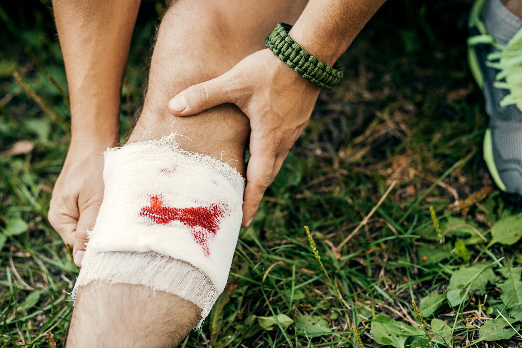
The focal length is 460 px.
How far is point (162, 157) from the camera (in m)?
0.365
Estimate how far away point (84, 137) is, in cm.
44.7
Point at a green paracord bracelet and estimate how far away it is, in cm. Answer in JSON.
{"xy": [302, 58], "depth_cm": 39.1}
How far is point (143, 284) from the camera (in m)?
0.327
